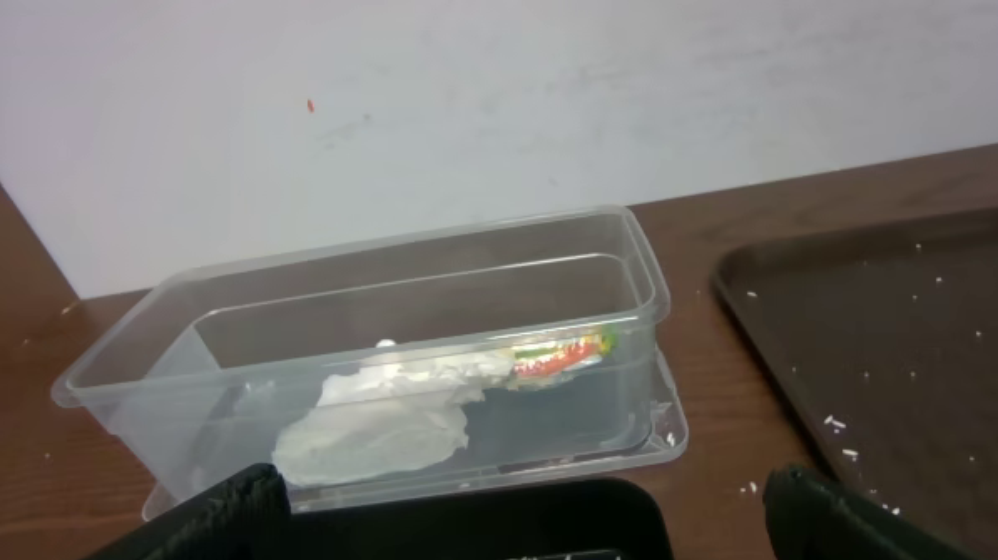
gripper lateral delta to the black tray at pixel (895, 315) (cm) ... right: 26
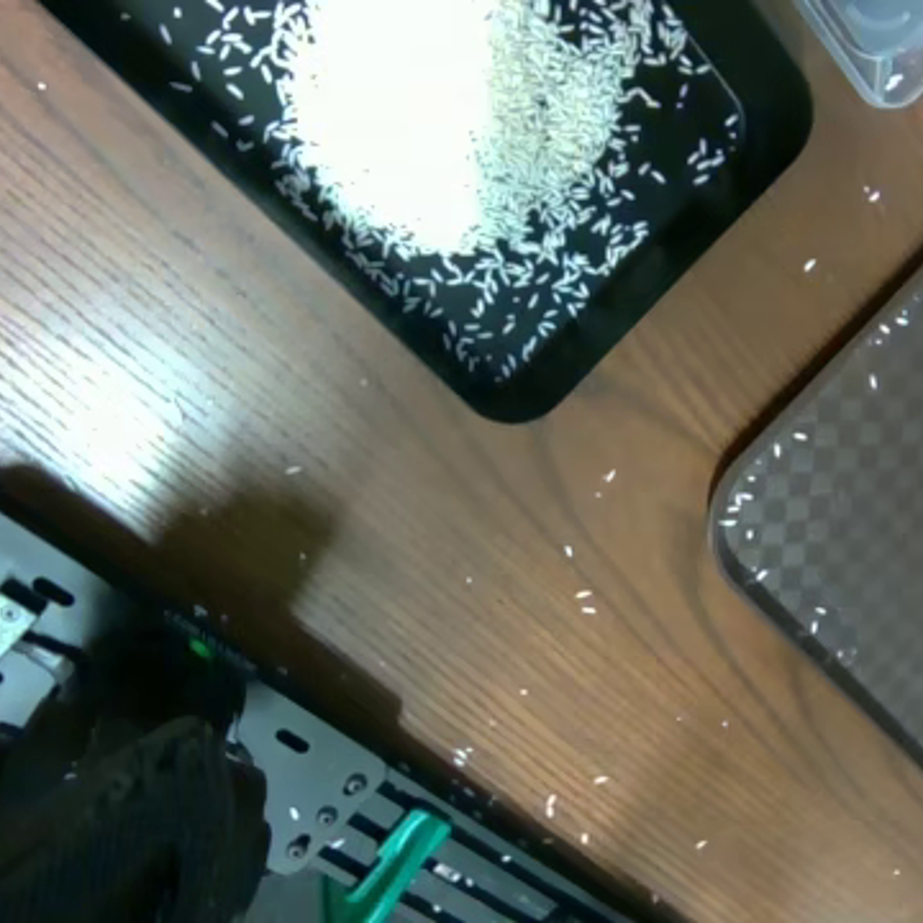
gripper lateral delta to the black tray at pixel (747, 106) (cm) ... right: 7
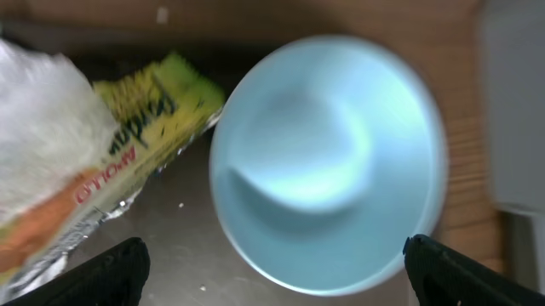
gripper lateral delta to the blue bowl at pixel (328, 160) (cm) ... right: 3
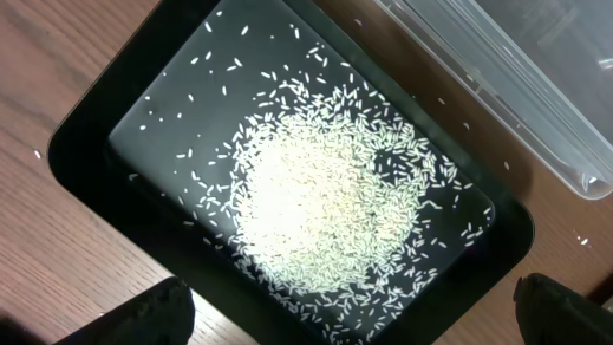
gripper lateral delta to the black tray at pixel (82, 158) (cm) ... left: 18
